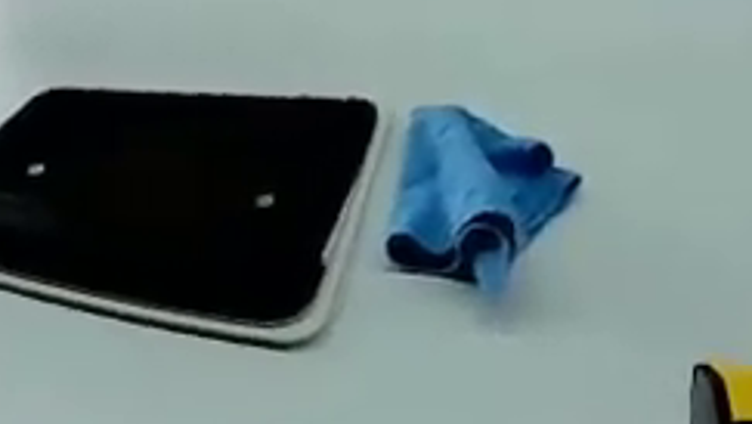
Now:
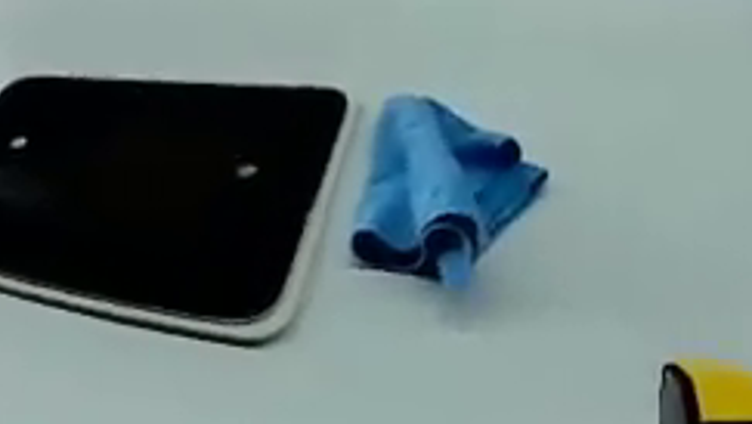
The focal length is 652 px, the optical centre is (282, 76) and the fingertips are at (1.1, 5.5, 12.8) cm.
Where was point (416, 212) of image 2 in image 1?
[450, 214]
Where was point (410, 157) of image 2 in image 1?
[443, 162]
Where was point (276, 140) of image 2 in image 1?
[306, 148]
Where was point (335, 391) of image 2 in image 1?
[369, 393]
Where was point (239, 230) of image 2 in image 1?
[269, 235]
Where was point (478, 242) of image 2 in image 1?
[515, 243]
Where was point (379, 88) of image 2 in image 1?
[408, 98]
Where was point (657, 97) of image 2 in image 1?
[681, 107]
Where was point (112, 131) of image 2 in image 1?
[140, 141]
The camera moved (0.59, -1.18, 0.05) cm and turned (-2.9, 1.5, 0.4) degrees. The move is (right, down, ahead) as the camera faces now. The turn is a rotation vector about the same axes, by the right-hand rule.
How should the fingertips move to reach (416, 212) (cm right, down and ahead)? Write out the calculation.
Match in image 1: (450, 214)
Lens distortion: small
With the camera's turn undone = (450, 214) rotated by (2.9, -1.5, -0.4) degrees = (431, 178)
Shift in y = 178 - 212 = -34 px
Pixels from centre = 178 - 76 = 102 px
Depth = (focal length * move down - pixels from centre * move ahead) / shift = (652 * (-1.18) - 102 * 0.05) / (-34) = (-769.36 - 5.1) / (-34) = -774.46 / (-34) = 22.8 cm
Right of the camera ≈ 4.8 cm
Down from the camera ≈ 4.9 cm
From the fingertips = (right, down, depth) - fingertips = (4.8, 4.9, 22.8) - (1.1, 5.5, 12.8) = (3.7, -0.6, 10.0) cm
Is that point where the fingertips would close? no
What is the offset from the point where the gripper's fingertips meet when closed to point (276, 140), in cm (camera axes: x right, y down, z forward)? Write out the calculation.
Match in image 1: (306, 148)
Lens distortion: small
With the camera's turn undone = (306, 148) rotated by (2.9, -1.5, -0.4) degrees = (289, 115)
Shift in y = 115 - 140 = -25 px
Pixels from centre = 115 - 76 = 39 px
Depth = (focal length * move down - pixels from centre * move ahead) / shift = (652 * (-1.18) - 39 * 0.05) / (-25) = (-769.36 - 1.95) / (-25) = -771.31 / (-25) = 30.9 cm
Right of the camera = (x - centre x) * depth / focal length = (276 - 282) * 30.9 / 652 = -0.3 cm
Down from the camera = (y - centre y) * depth / focal length = (140 - 76) * 30.9 / 652 = 3.0 cm
From the fingertips = (right, down, depth) - fingertips = (-0.3, 3.0, 30.9) - (1.1, 5.5, 12.8) = (-1.4, -2.5, 18.1) cm
Is that point where the fingertips would close? no
